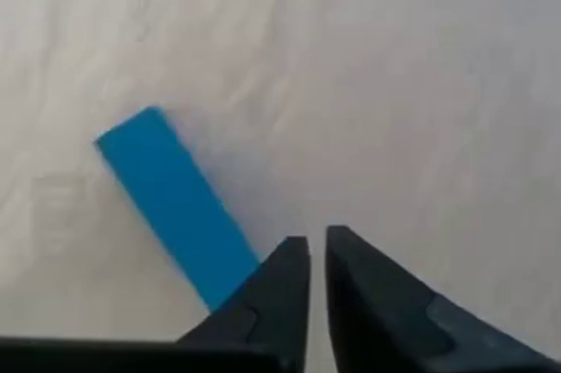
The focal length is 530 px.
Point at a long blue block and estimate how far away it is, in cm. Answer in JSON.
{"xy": [149, 159], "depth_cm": 17.8}
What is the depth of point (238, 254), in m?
0.182
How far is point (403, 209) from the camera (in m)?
0.207
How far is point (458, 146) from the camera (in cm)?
21.0
